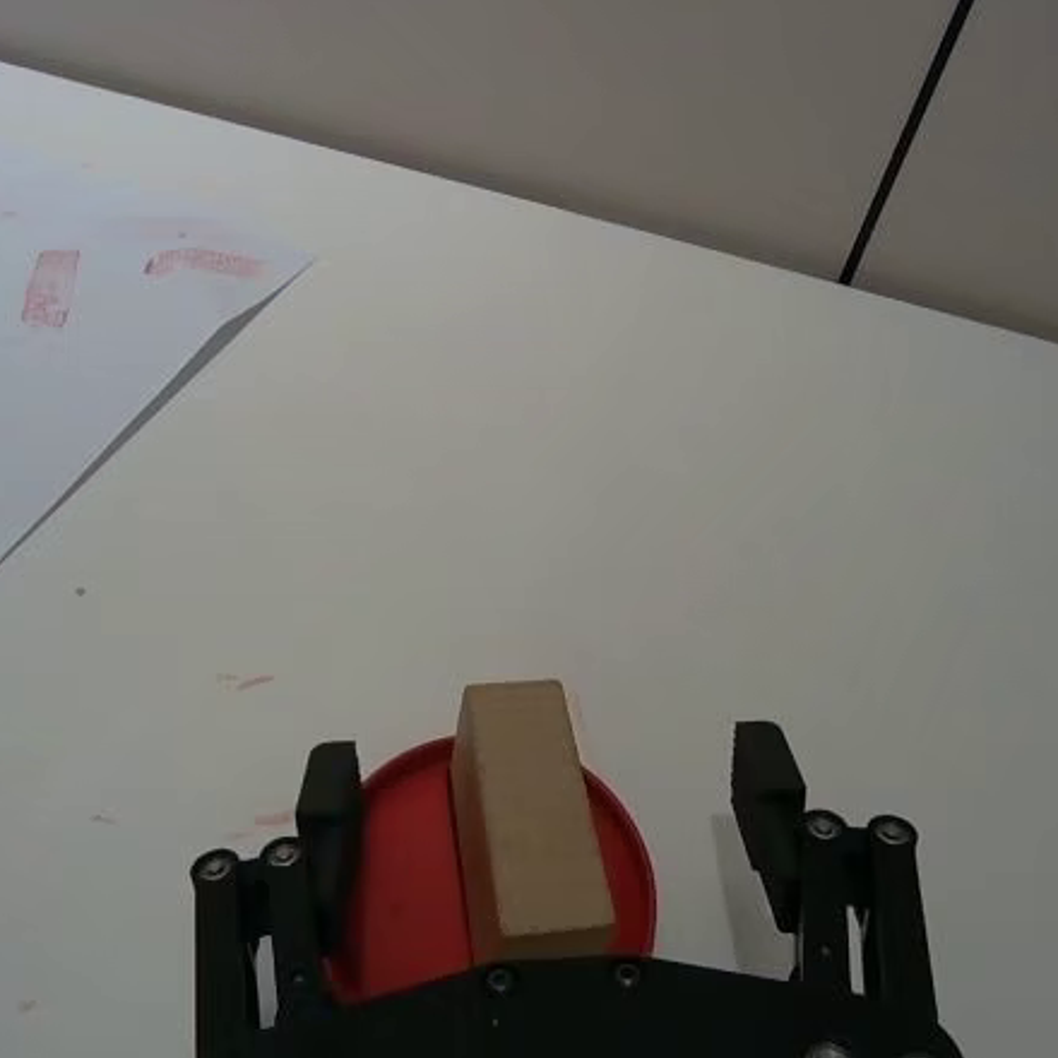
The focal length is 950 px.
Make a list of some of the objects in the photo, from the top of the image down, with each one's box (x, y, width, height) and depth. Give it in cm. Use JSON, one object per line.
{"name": "wooden block", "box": [450, 680, 166, 282], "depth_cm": 14.0}
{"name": "red round lid", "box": [327, 738, 329, 262], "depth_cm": 16.5}

